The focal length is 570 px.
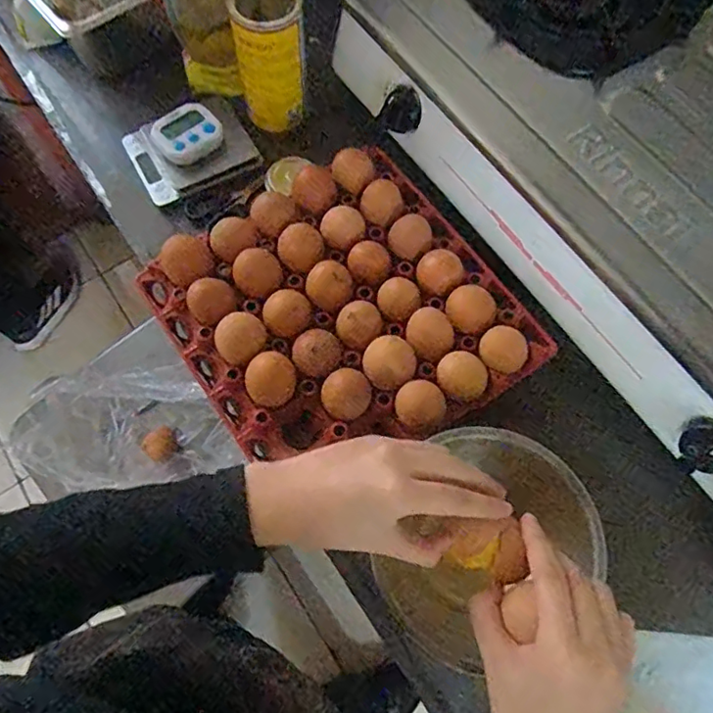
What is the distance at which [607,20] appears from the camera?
572mm

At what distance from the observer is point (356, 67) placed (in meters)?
0.591

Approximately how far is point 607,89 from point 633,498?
0.383 m

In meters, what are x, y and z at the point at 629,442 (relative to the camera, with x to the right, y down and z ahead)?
(0.254, 0.080, 0.532)

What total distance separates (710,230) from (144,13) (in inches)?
24.17

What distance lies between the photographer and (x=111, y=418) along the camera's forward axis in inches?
33.18

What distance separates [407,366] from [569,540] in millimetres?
183

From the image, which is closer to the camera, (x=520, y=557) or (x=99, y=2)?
(x=520, y=557)

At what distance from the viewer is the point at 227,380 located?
0.501m

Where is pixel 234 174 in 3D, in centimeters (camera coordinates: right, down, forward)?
(-13.3, -19.7, 62.1)

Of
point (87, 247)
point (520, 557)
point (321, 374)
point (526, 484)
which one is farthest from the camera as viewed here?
point (87, 247)

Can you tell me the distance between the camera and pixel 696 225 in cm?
48.3

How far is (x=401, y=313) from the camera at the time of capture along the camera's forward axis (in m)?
0.518

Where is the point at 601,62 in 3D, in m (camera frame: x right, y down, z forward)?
(0.238, -0.285, 0.554)

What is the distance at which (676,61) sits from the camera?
0.549 meters

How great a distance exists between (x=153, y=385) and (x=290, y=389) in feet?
1.413

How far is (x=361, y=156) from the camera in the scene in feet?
1.864

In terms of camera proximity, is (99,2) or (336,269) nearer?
(336,269)

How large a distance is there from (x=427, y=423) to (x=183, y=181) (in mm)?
369

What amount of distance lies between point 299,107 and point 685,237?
412mm

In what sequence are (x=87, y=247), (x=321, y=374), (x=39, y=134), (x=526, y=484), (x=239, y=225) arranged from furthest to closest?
(x=87, y=247) > (x=39, y=134) > (x=239, y=225) > (x=321, y=374) > (x=526, y=484)

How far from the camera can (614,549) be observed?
20.78 inches
